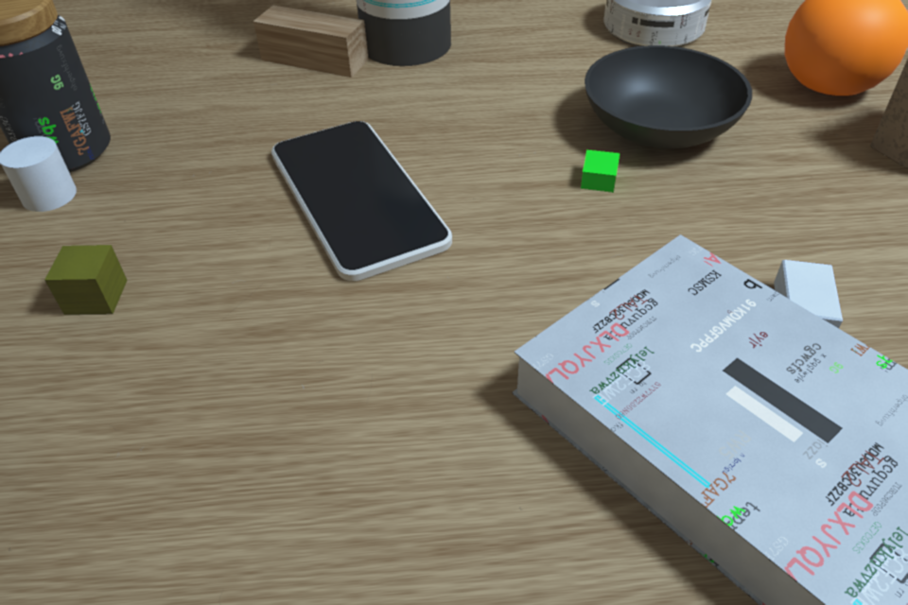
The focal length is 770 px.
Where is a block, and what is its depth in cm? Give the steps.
Location: (311, 41)
Endpoints: (256, 32), (366, 50)
Apparent span = sqrt((366 - 256)^2 + (50 - 32)^2) = 111 px
Physical span ≈ 8.9 cm
Depth = focal length * physical span / apparent span = 770 * 8.9 / 111 = 61.7 cm
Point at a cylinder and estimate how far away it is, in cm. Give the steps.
Location: (38, 173)
Endpoints: (21, 139), (55, 208)
Apparent span = sqrt((55 - 21)^2 + (208 - 139)^2) = 77 px
Physical span ≈ 4.7 cm
Depth = focal length * physical span / apparent span = 770 * 4.7 / 77 = 47.0 cm
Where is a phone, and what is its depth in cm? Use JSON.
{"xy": [359, 200], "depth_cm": 48.8}
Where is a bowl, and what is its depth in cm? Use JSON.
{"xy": [667, 95], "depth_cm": 57.3}
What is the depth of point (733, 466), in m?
0.319
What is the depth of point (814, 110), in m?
0.565
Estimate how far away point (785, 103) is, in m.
0.572
